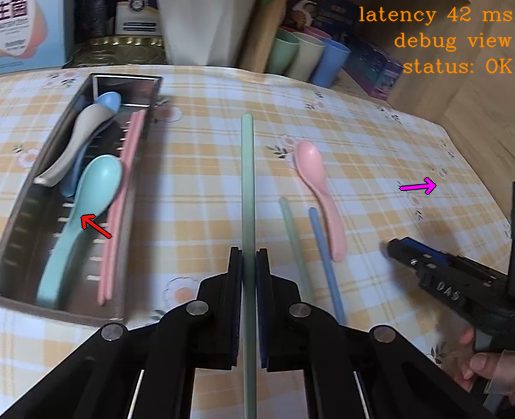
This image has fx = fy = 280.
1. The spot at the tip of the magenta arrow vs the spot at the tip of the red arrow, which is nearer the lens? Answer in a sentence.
Comparing the spot at the tip of the magenta arrow with the spot at the tip of the red arrow, the nearer to the camera is the spot at the tip of the red arrow.
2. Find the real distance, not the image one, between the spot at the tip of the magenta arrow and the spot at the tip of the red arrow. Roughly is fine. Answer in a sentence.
The segment joining the spot at the tip of the magenta arrow and the spot at the tip of the red arrow has a length of 485 mm.
